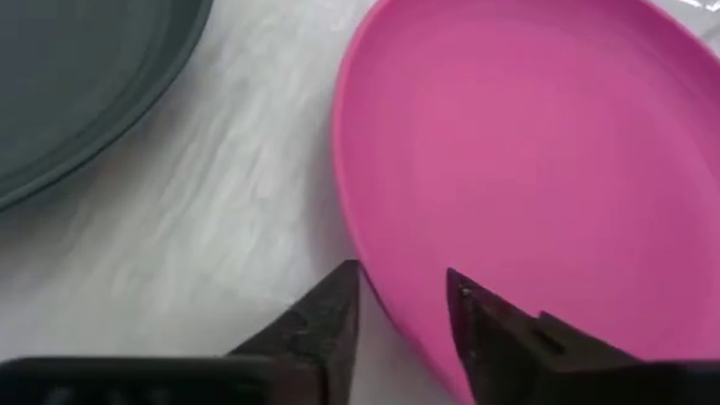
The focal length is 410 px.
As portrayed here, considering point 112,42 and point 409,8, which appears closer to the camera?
point 112,42

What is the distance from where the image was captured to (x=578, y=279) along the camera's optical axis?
147mm

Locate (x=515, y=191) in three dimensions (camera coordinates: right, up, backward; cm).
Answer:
(5.9, 0.4, -15.4)

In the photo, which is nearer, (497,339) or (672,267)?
(497,339)

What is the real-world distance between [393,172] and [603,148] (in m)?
0.098

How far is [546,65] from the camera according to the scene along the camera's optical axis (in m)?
0.178

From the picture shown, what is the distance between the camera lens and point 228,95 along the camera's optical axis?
148mm

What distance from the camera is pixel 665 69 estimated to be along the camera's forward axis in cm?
18.6

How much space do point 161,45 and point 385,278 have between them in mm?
106

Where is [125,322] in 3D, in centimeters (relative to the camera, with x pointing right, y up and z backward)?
(-6.7, -3.4, -11.3)

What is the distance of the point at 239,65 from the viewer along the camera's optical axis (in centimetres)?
15.3

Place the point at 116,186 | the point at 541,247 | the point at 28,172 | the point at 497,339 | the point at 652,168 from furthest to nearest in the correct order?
the point at 652,168 → the point at 541,247 → the point at 116,186 → the point at 28,172 → the point at 497,339

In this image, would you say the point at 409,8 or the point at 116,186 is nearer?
the point at 116,186

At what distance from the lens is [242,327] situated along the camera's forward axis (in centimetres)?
12.1

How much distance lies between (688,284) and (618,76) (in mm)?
95

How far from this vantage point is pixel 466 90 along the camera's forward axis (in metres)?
0.163

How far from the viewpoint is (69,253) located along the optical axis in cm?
11.7

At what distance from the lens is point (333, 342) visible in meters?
0.066

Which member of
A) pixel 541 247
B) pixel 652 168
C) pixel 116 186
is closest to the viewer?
pixel 116 186

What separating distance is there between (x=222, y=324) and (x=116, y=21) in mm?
106

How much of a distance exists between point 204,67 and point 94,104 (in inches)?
1.62

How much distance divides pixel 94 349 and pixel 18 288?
2.7 centimetres

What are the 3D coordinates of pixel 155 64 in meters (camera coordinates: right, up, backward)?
(-0.065, 0.044, -0.127)
